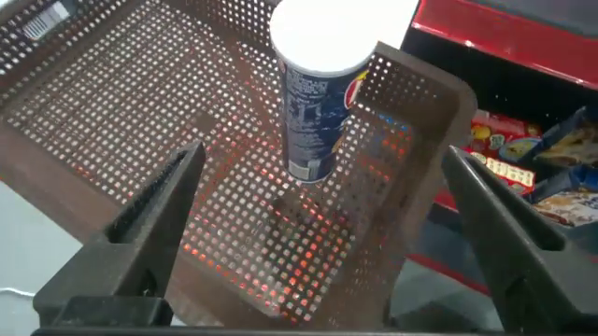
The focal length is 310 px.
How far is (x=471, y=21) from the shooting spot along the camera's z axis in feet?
1.113

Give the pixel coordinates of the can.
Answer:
(313, 102)
